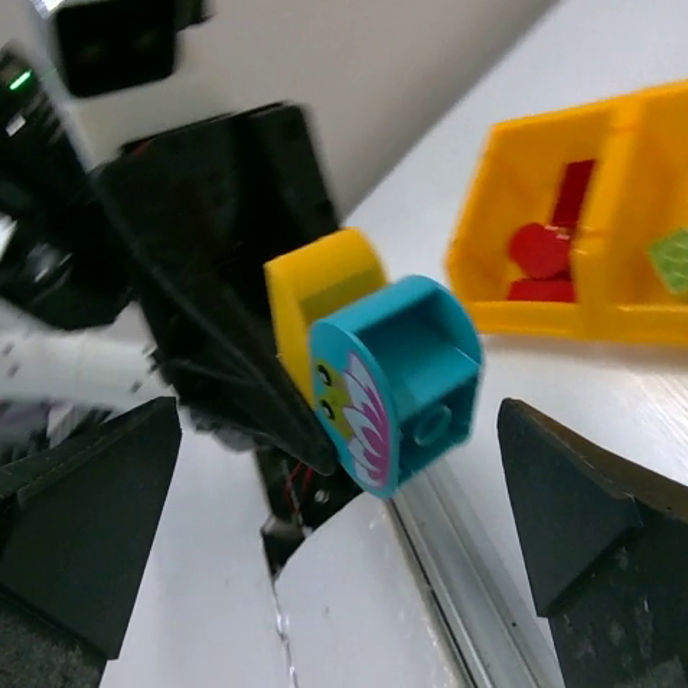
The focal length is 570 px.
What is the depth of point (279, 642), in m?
0.508
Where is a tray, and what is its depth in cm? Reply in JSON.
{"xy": [636, 320], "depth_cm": 37.5}
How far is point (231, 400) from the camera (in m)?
0.220
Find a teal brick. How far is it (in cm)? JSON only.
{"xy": [397, 378], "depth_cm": 14.9}
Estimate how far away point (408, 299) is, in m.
0.148
